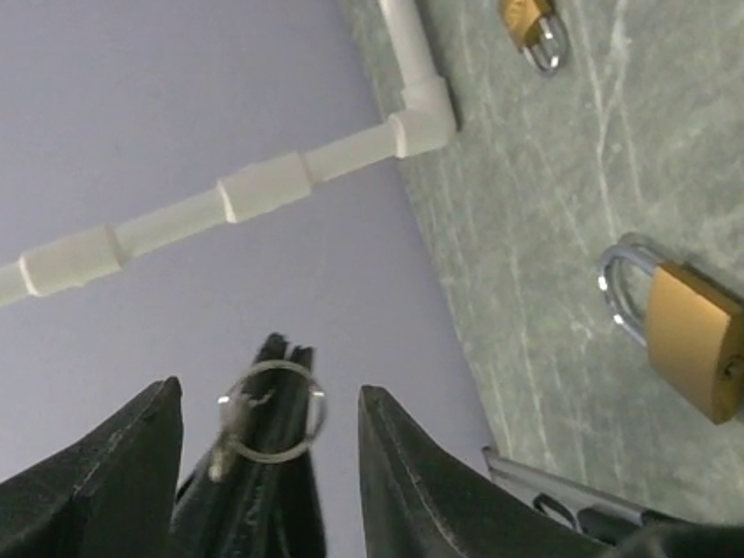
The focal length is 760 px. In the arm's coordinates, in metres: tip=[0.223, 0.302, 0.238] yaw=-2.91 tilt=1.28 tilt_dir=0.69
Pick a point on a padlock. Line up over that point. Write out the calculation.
Padlock: pixel (693, 330)
Spot straight below the gripper: right of the image
Error right in the image: about 0.003 m
Error up in the image: about -0.196 m
Image right, in the arm's axes = (cos(yaw), sin(yaw)) = (cos(-2.91), sin(-2.91)) = (-0.973, -0.230)
Image up, in the arm's axes = (-sin(yaw), cos(yaw)) = (0.230, -0.973)
Move = error right * image right + error up * image up = 0.003 * (-0.973, -0.230) + (-0.196) * (0.230, -0.973) = (-0.048, 0.190) m
New position = tip + move = (0.223, 0.302) + (-0.048, 0.190) = (0.175, 0.492) m
Distance to move = sqrt((-0.048)^2 + 0.190^2) = 0.196 m
Lined up before the move (within 0.02 m)? 0.196 >= 0.02, so no
